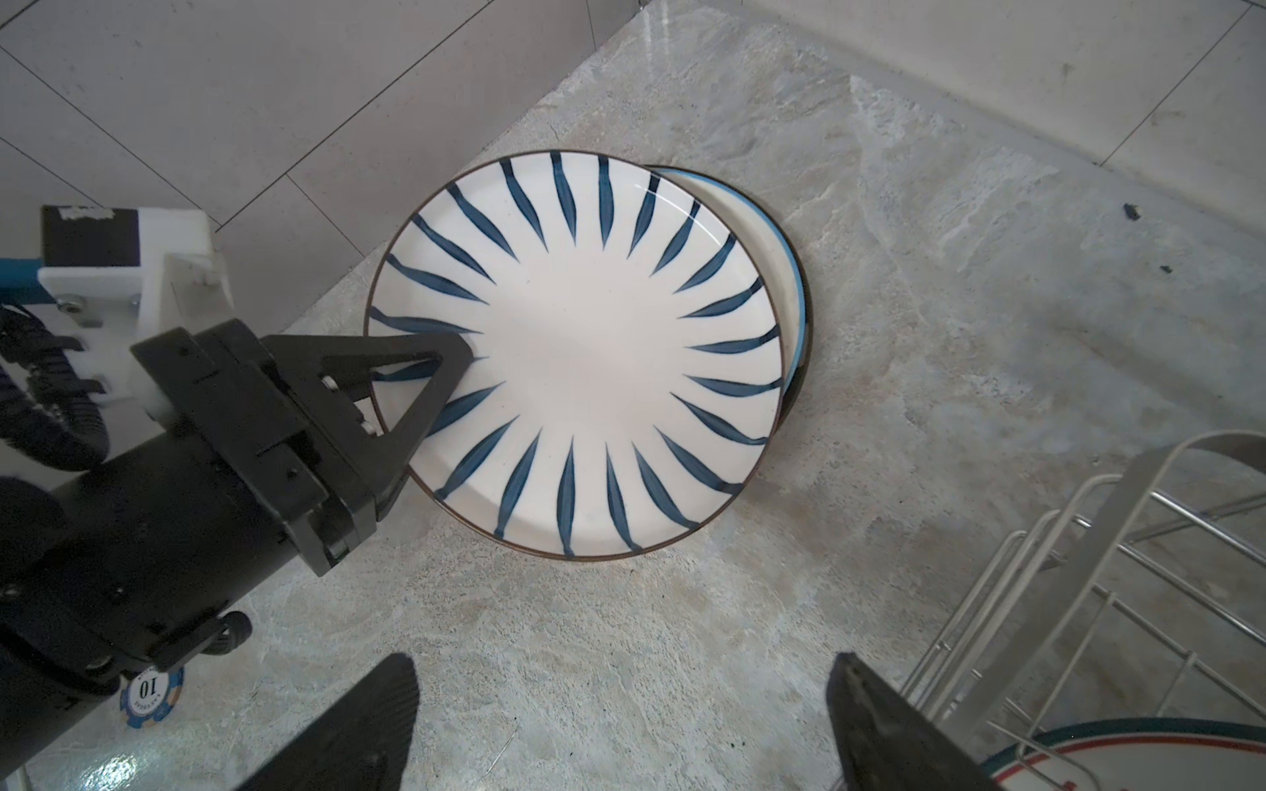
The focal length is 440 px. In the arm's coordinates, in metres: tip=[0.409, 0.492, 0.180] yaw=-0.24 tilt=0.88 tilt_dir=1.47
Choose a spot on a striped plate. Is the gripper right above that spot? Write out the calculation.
Striped plate: pixel (583, 350)
Where the gripper would land: (662, 645)
Error right in the picture ≈ -0.035 m
Error up in the picture ≈ 0.138 m
Picture right, in the arm's axes = (cos(yaw), sin(yaw)) = (cos(-0.24), sin(-0.24)) = (0.971, -0.238)
Picture up, in the arm's axes = (-sin(yaw), cos(yaw)) = (0.238, 0.971)
Move = error right * picture right + error up * picture up = -0.035 * (0.971, -0.238) + 0.138 * (0.238, 0.971) = (-0.001, 0.142) m
Target = tip + move = (0.409, 0.492) + (-0.001, 0.142) = (0.408, 0.634) m
Length of the move = sqrt((-0.001)^2 + 0.142^2) = 0.142 m
Lined up (within 0.02 m)? 0.142 >= 0.02, so no
